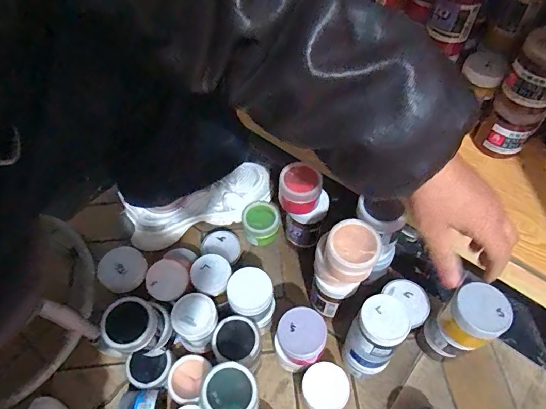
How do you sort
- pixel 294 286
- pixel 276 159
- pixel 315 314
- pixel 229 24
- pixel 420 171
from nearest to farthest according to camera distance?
1. pixel 229 24
2. pixel 420 171
3. pixel 315 314
4. pixel 294 286
5. pixel 276 159

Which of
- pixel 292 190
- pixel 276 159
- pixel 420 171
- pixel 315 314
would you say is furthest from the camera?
pixel 276 159

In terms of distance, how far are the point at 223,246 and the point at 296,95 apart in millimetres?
365

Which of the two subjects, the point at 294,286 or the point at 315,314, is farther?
the point at 294,286

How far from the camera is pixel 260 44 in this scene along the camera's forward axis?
270 mm

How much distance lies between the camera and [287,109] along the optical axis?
1.005 feet

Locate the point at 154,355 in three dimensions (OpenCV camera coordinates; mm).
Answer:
(-156, 199, 516)

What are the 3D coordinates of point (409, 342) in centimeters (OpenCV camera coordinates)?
(19.8, 20.1, 56.8)

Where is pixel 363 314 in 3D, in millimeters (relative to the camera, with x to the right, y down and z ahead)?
(102, 124, 442)

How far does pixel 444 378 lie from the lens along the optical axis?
538mm

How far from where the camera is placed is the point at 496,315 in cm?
43.1

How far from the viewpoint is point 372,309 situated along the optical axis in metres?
0.45

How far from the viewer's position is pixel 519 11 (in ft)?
1.72

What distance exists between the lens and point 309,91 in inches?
11.29

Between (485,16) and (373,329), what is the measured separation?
1.537ft

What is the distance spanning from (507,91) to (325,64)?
0.38m

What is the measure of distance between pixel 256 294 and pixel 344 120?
11.52 inches

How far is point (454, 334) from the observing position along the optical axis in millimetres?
472

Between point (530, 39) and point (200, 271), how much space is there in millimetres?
515

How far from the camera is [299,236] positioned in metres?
0.61

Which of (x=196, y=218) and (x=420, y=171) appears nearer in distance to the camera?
(x=420, y=171)

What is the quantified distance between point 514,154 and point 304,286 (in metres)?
0.38
